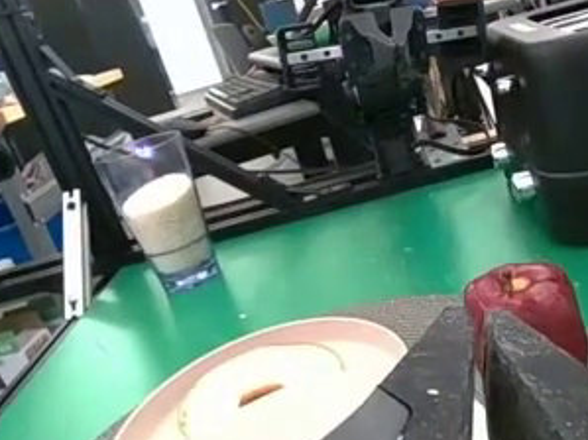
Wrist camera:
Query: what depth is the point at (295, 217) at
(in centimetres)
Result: Close to 83.9 centimetres.
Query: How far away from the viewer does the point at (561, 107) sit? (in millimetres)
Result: Somewhere near 460 millimetres.
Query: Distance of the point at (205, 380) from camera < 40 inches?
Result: yes
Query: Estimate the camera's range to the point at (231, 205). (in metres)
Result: Approximately 0.912 metres.
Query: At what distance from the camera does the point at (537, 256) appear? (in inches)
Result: Its depth is about 20.2 inches.
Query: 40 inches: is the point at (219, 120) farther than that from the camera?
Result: yes
